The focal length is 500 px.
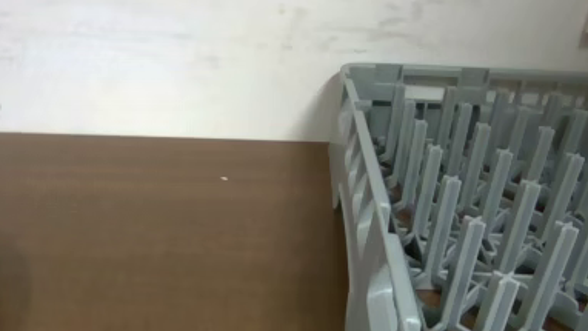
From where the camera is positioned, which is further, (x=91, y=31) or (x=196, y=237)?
(x=91, y=31)

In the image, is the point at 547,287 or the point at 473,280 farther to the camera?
the point at 473,280

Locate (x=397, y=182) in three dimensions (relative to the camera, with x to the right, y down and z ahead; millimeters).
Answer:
(106, 18, 521)

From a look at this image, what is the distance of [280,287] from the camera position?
0.378 meters

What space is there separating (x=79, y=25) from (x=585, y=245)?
0.542 meters

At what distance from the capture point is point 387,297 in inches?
9.29

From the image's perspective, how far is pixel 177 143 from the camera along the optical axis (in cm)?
61.4

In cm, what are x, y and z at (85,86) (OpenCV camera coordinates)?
(-25.4, -9.5, 59.9)

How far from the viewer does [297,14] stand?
566 millimetres

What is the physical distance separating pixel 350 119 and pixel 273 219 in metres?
0.116

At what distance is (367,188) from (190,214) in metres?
0.203

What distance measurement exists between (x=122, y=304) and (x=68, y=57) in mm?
358

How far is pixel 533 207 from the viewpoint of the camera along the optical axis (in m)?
0.354

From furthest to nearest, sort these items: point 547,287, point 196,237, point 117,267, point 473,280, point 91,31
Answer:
point 91,31, point 196,237, point 117,267, point 473,280, point 547,287

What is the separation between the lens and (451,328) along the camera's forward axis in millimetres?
328

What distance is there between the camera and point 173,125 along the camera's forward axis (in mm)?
623

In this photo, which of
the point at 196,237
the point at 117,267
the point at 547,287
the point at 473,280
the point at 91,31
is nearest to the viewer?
the point at 547,287

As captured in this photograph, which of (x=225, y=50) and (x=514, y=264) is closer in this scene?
(x=514, y=264)

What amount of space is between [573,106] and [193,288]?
463 millimetres

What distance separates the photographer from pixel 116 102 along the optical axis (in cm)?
60.9

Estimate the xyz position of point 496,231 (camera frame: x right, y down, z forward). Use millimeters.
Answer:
(174, 58, 439)

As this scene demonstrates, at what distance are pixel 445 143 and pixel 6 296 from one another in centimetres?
47.1

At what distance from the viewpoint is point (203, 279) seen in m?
0.380
